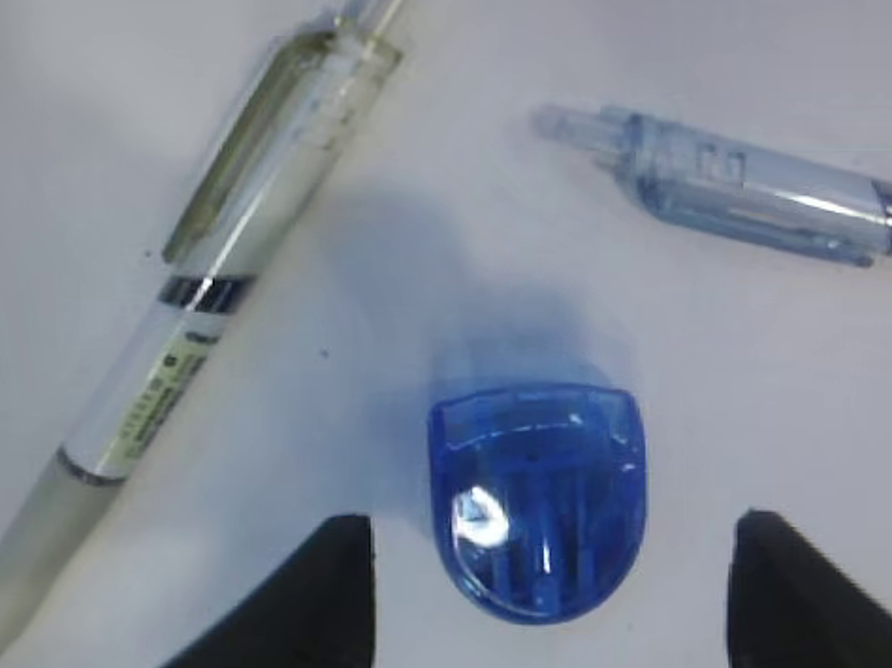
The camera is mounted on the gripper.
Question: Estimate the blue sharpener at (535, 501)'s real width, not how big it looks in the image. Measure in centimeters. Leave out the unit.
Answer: 3.6

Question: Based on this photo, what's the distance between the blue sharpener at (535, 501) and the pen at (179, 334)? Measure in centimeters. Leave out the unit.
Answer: 6.2

